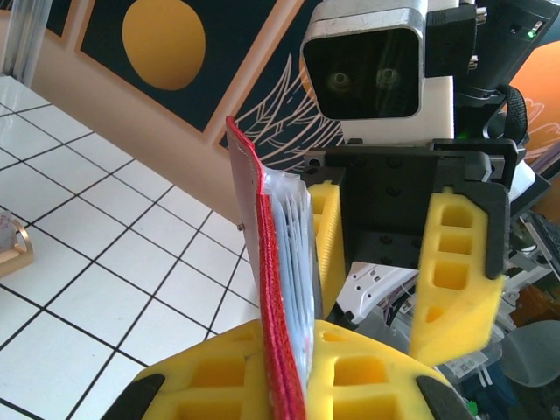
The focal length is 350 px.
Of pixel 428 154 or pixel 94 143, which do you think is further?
pixel 94 143

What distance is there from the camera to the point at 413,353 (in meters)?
0.11

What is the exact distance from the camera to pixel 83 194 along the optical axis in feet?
1.93

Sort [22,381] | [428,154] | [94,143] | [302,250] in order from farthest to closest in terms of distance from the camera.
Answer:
[94,143] → [22,381] → [428,154] → [302,250]

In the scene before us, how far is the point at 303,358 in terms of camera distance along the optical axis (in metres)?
0.07

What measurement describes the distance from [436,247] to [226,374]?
0.293ft

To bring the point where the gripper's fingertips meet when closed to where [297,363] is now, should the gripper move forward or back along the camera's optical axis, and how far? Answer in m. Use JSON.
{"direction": "back", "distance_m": 0.029}

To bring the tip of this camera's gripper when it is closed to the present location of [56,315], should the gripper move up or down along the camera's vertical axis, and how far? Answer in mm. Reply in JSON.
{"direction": "down", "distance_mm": 93}

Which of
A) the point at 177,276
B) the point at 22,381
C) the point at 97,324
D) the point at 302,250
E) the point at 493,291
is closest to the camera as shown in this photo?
the point at 302,250

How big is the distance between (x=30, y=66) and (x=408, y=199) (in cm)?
89.6

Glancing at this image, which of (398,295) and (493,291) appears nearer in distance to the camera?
(493,291)

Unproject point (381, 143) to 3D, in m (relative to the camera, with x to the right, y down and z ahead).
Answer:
(0.055, -0.036, 0.184)

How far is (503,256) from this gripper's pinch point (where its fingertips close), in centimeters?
8.0

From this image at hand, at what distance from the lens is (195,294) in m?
0.57

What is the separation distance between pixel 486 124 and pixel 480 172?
0.398ft

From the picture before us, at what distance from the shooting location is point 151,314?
0.50 metres

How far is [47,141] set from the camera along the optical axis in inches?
24.91

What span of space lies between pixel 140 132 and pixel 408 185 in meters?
0.75

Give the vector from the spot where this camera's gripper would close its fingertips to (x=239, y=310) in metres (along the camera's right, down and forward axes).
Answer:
(-0.069, 0.137, 0.508)

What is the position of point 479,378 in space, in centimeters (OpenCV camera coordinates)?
(45.8, 37.8, 77.7)

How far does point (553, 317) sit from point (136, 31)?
400.6 centimetres

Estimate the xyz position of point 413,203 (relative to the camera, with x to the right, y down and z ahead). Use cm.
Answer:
(6.6, -0.4, 16.8)

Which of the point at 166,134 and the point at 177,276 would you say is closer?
the point at 177,276

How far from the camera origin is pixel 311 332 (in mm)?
79

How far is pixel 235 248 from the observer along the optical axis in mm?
725

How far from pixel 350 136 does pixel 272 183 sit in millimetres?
99

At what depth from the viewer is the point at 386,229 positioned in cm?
18.1
